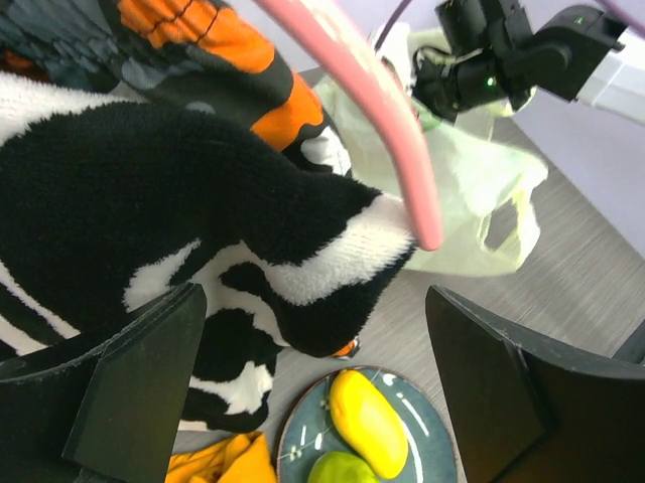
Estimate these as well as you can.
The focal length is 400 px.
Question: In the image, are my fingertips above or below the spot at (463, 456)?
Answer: above

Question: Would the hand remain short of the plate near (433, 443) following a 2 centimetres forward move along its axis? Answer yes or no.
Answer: yes

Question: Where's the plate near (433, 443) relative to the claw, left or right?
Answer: right

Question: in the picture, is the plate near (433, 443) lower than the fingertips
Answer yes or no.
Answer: yes

